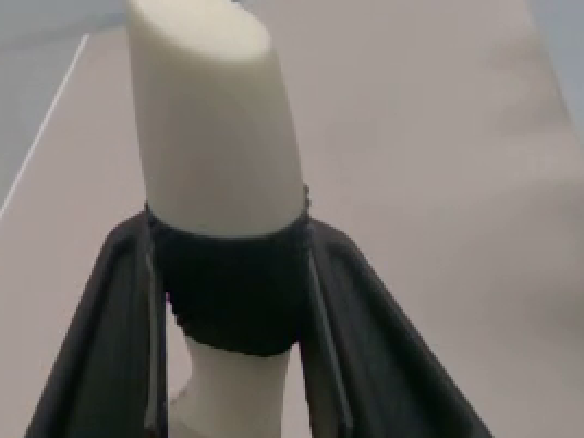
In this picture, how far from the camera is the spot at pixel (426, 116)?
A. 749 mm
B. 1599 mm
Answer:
A.
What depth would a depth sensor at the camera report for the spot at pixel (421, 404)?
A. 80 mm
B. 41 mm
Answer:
A.
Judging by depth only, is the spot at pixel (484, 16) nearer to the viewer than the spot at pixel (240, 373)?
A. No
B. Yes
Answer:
A.
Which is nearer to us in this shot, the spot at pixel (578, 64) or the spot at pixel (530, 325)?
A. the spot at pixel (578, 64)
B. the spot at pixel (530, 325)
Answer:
B.
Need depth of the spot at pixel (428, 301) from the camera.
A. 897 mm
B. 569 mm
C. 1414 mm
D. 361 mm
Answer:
B.
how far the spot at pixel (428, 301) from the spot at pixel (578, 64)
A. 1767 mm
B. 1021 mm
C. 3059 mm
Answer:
A.
